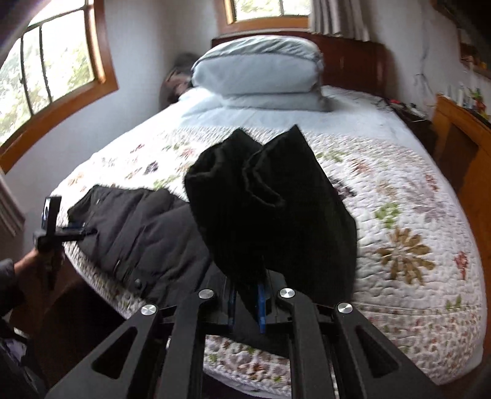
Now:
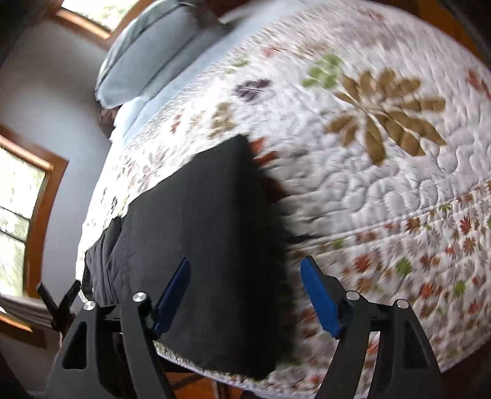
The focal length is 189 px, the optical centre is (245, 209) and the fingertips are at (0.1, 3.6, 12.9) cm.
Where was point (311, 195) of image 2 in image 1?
[358, 280]
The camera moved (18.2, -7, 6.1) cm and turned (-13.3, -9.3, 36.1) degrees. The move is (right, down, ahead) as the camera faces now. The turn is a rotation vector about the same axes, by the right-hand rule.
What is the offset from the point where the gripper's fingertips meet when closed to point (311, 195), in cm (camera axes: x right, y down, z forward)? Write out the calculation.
Same point in image 1: (358, 280)
Lens distortion: too large to triangulate
Depth by eye ≈ 16.7 cm
Right of the camera ≈ 6.1 cm
Down from the camera ≈ -1.2 cm
Offset = (right, down, depth) − fingertips = (6.1, -1.2, 16.7) − (0.1, 3.6, 12.9) = (6.0, -4.8, 3.8) cm
If I closed now, would that point be between the fingertips? no
